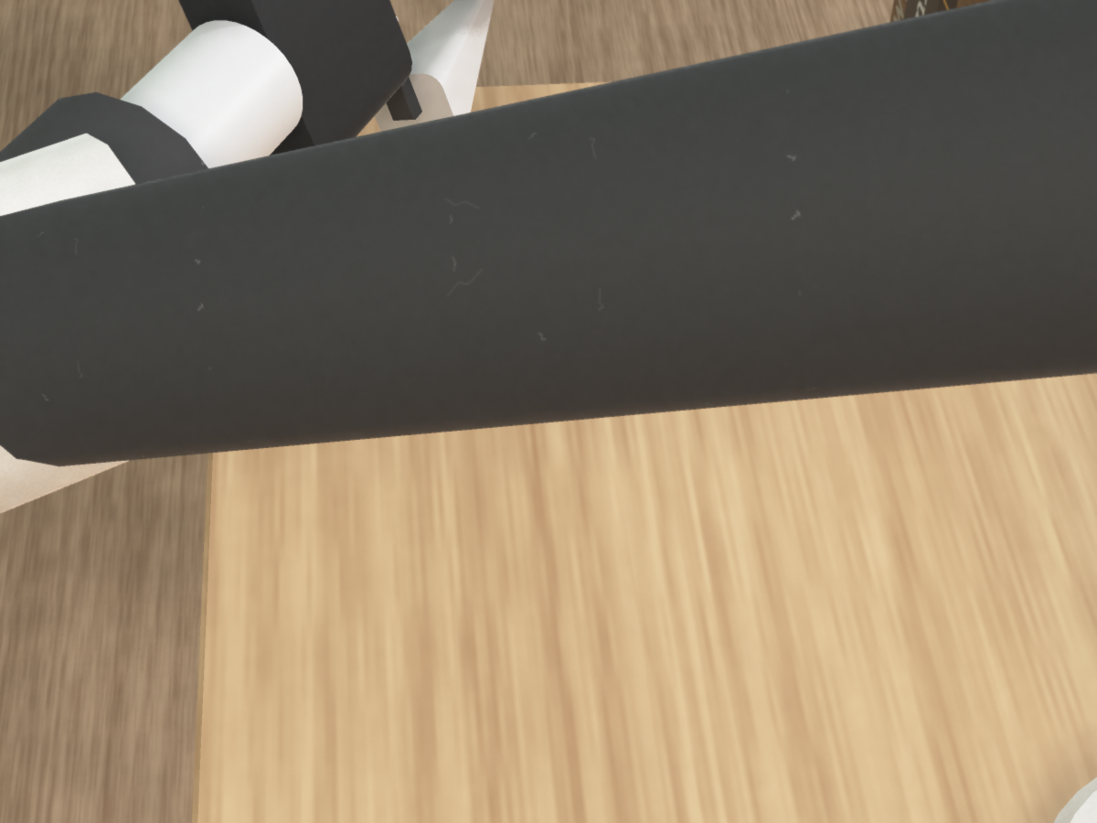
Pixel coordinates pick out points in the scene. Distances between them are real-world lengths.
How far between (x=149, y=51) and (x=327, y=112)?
1424 millimetres

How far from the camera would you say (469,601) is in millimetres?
600

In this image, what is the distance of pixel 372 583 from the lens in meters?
0.60

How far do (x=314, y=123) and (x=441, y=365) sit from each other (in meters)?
0.23

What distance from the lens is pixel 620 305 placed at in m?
0.33

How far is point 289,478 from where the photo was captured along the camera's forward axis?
24.94 inches

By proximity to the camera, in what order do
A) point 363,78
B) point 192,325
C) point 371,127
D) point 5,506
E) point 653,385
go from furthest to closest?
point 371,127 → point 363,78 → point 5,506 → point 192,325 → point 653,385

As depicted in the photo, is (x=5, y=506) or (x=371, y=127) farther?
(x=371, y=127)

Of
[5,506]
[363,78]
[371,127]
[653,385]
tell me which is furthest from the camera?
[371,127]

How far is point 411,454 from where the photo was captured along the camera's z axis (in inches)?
25.28

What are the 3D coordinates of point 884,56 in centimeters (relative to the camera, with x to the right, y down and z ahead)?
(5.4, -5.7, 30.6)

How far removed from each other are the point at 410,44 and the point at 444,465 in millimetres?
145

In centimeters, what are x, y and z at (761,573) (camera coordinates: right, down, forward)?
(6.9, 5.2, 61.0)

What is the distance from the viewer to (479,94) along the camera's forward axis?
2.555 ft

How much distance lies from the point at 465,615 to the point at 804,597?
0.355 ft

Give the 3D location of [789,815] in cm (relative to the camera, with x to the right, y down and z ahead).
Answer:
(7.0, 11.7, 54.9)

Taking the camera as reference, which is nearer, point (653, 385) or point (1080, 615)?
point (653, 385)

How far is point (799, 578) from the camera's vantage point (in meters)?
0.61

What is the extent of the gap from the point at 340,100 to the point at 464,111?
68mm

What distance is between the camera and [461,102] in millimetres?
637

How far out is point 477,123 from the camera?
0.36 metres

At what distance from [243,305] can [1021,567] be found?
12.84 inches

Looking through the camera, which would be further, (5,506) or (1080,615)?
(1080,615)
